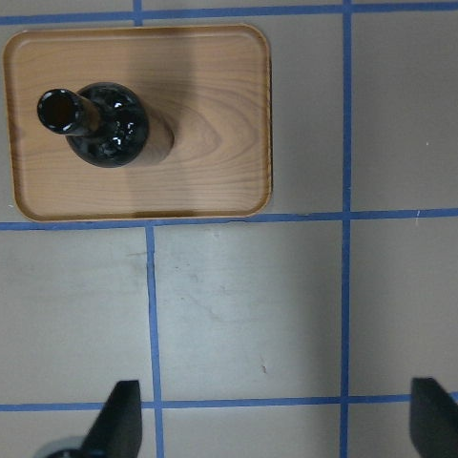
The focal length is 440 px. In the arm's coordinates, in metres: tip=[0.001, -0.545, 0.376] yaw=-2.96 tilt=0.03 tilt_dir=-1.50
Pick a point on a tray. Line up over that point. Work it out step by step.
Tray: at (202, 75)
Going straight down, the gripper lands at: (249, 250)
Offset right in the image ≈ -0.050 m
Offset up in the image ≈ 0.208 m
Image right, in the arm's axes = (cos(yaw), sin(yaw)) = (cos(-2.96), sin(-2.96)) = (-0.984, -0.181)
Image up, in the arm's axes = (-sin(yaw), cos(yaw)) = (0.181, -0.984)
Move = offset right * image right + offset up * image up = -0.050 * (-0.984, -0.181) + 0.208 * (0.181, -0.984) = (0.087, -0.196) m
Target = tip + move = (0.001, -0.545) + (0.087, -0.196) = (0.088, -0.741) m
Length of the move = sqrt(0.087^2 + (-0.196)^2) = 0.214 m
Lined up before the move (within 0.02 m)? 0.214 >= 0.02, so no
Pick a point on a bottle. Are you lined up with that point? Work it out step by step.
Bottle: at (112, 131)
Going straight down, the gripper lands at: (249, 250)
Offset right in the image ≈ -0.110 m
Offset up in the image ≈ 0.123 m
Image right, in the arm's axes = (cos(yaw), sin(yaw)) = (cos(-2.96), sin(-2.96)) = (-0.984, -0.181)
Image up, in the arm's axes = (-sin(yaw), cos(yaw)) = (0.181, -0.984)
Move = offset right * image right + offset up * image up = -0.110 * (-0.984, -0.181) + 0.123 * (0.181, -0.984) = (0.131, -0.101) m
Target = tip + move = (0.001, -0.545) + (0.131, -0.101) = (0.132, -0.646) m
Length of the move = sqrt(0.131^2 + (-0.101)^2) = 0.165 m
Lined up (within 0.02 m)? 0.165 >= 0.02, so no
